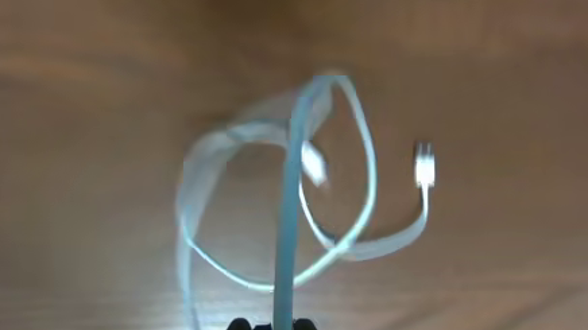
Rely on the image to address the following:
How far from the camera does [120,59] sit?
27.5 centimetres

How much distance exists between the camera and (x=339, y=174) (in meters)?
0.301

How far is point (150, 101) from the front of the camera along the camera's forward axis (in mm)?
278

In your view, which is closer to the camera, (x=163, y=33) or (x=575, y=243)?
(x=163, y=33)

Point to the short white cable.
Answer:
(286,216)

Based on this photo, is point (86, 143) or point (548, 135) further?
point (548, 135)

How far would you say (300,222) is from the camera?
0.973ft

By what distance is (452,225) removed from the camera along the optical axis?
1.039 feet

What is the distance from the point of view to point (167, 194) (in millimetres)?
281

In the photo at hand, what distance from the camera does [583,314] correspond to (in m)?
0.338

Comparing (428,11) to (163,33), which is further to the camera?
(428,11)

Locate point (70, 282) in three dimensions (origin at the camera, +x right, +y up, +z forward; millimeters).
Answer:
(-144, -75, 270)

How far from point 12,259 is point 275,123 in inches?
7.44

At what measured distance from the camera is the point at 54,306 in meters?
0.269

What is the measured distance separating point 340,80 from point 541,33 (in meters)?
0.153

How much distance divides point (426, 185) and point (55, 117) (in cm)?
25.0

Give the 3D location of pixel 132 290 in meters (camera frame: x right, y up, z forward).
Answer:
(-0.106, -0.082, 0.278)

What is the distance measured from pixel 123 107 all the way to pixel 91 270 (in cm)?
10.7
